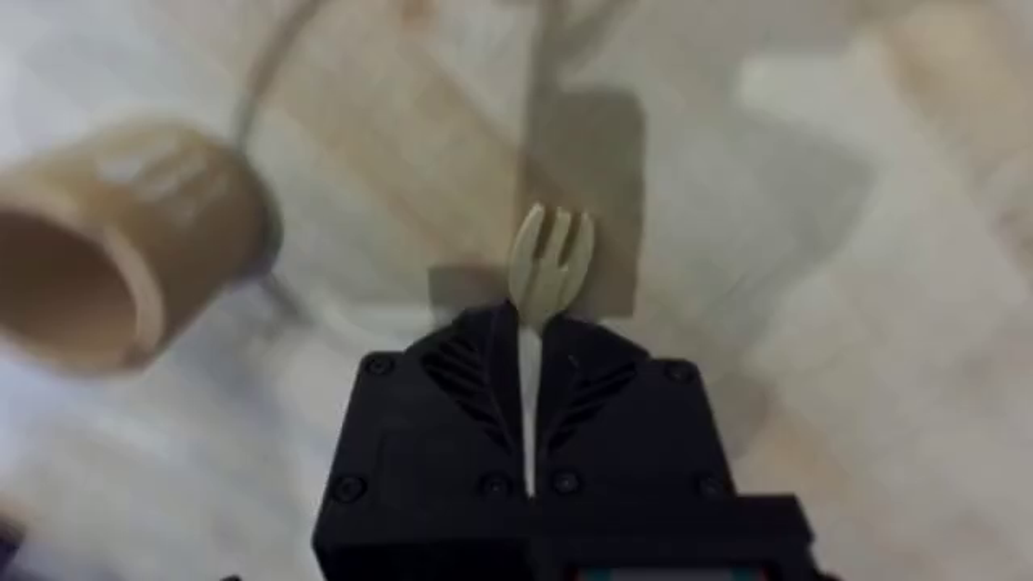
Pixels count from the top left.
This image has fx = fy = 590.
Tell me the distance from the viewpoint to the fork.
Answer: 20.3 centimeters
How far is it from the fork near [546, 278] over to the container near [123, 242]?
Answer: 12.1 centimeters
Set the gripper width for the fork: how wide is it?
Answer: 2.6 centimeters
